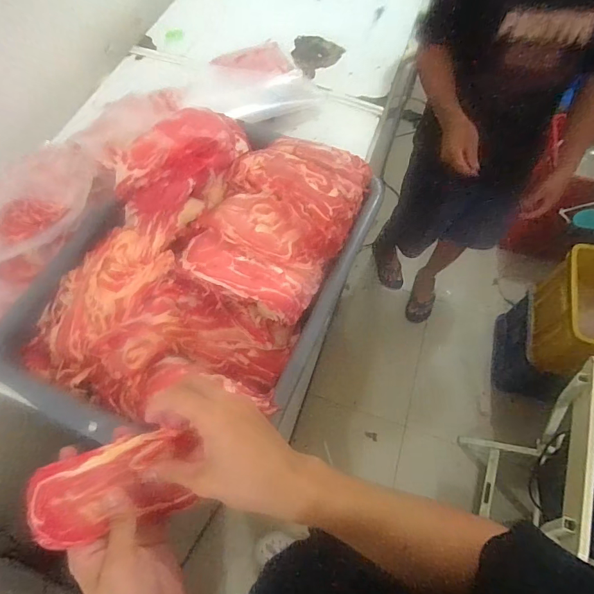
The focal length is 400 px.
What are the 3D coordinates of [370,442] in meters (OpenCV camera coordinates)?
(0.279, 0.561, 1.535)

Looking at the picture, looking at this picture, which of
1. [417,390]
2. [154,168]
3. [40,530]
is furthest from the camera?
[417,390]

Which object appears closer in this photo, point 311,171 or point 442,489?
point 311,171

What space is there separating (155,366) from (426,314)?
1.440 metres

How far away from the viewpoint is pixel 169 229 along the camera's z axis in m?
0.524

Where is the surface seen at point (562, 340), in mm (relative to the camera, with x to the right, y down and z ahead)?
(830, 135, 1264)

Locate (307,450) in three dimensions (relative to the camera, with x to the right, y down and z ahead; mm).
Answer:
(36, 581, 1502)

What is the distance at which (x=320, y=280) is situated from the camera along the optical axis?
542 mm

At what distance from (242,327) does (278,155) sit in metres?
0.256

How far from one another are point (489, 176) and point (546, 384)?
2.513ft

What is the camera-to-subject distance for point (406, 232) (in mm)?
1669

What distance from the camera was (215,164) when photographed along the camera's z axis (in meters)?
0.543

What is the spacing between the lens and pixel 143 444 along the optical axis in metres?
0.360

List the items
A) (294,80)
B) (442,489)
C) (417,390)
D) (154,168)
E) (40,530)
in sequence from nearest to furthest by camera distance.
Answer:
(40,530)
(154,168)
(294,80)
(442,489)
(417,390)

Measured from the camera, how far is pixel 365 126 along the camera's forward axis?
88.4 cm

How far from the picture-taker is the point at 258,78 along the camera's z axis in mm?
866

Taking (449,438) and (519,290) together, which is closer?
(449,438)

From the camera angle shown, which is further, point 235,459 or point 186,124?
point 186,124

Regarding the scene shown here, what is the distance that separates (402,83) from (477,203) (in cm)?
90.3

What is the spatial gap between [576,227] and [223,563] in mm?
1739

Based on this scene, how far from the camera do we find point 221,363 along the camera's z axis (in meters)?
0.513

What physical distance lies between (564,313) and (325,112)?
975 mm

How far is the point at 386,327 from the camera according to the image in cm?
173.7
